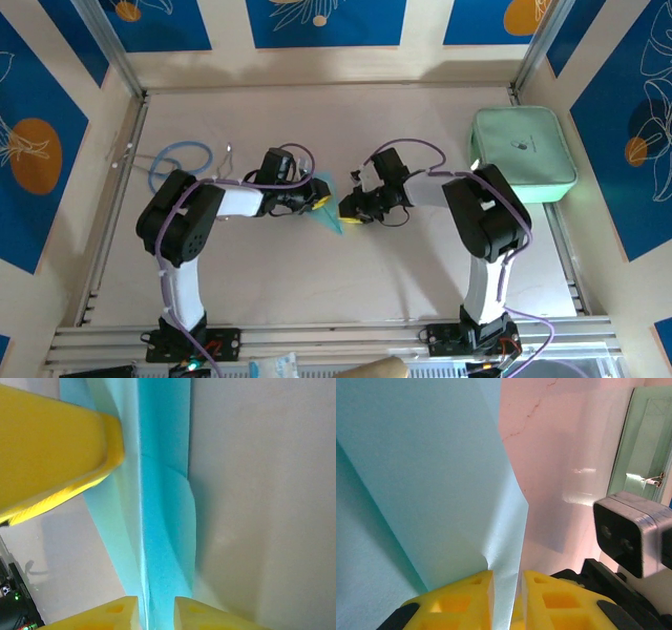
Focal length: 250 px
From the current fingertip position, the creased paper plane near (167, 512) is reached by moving 0.00 meters to the right, 0.03 meters up and 0.01 meters forward.
